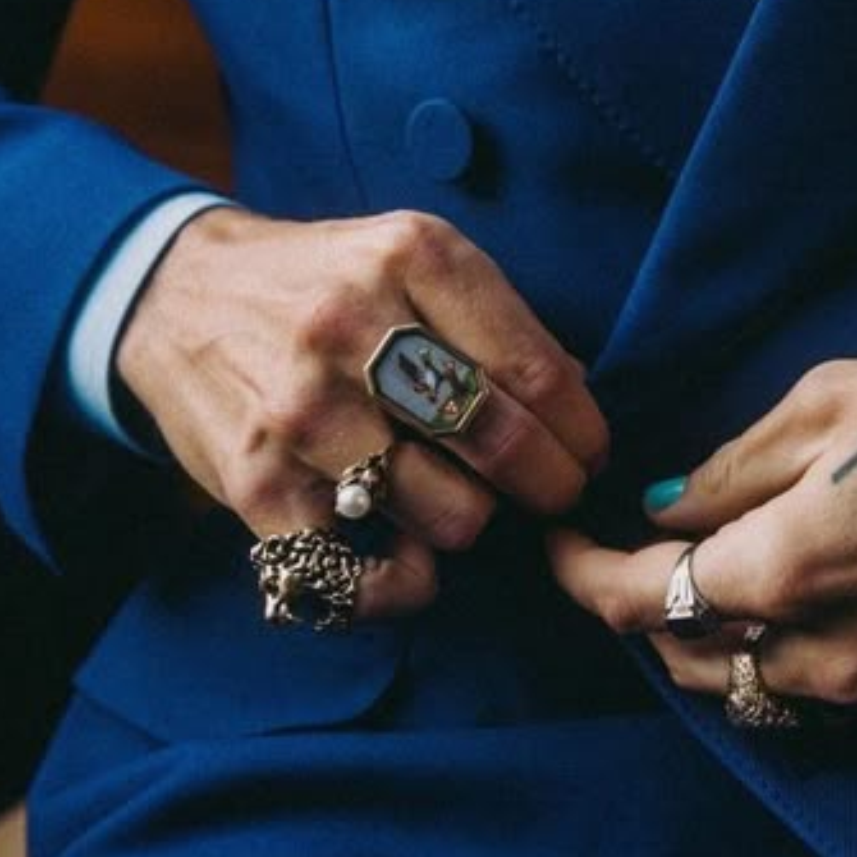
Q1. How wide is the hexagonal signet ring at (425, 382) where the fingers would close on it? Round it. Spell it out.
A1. two centimetres

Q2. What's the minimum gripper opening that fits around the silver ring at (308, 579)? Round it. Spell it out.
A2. three centimetres

